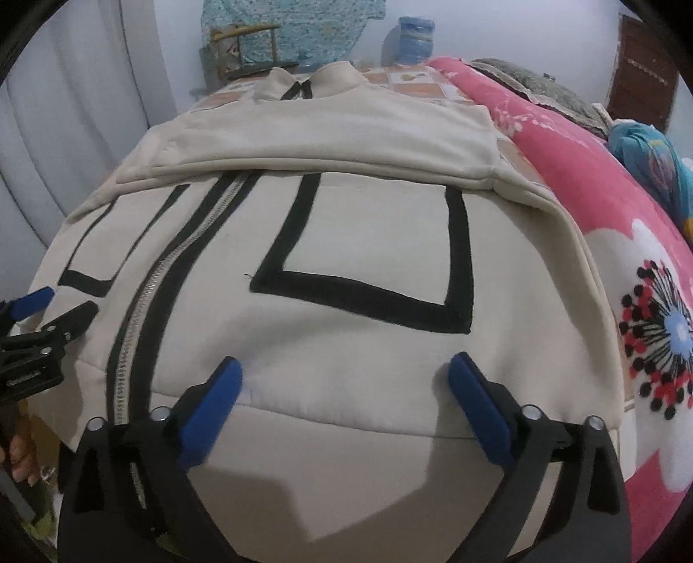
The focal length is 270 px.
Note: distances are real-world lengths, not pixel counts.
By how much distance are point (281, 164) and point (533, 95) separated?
608mm

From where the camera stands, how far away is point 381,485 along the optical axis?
86mm

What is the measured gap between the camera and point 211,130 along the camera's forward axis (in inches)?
10.06

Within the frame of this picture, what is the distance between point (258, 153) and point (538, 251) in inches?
9.02

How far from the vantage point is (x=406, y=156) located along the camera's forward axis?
189 mm

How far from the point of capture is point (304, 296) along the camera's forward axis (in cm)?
12.9

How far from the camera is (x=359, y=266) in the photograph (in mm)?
141

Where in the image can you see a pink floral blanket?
(606, 225)

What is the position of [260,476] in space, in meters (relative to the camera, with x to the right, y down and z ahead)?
(-0.035, 0.080, 0.088)

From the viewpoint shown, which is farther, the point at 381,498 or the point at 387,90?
the point at 387,90

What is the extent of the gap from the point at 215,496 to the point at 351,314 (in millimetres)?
109

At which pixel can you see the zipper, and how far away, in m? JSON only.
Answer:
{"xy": [142, 302], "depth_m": 0.122}

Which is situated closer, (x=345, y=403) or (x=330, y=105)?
(x=345, y=403)

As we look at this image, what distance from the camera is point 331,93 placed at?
0.307 m

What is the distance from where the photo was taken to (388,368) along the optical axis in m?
0.112

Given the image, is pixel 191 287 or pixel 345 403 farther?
pixel 191 287

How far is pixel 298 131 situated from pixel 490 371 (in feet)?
0.813

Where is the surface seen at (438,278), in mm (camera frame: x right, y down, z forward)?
(52, -4, 139)

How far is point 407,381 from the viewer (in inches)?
4.25
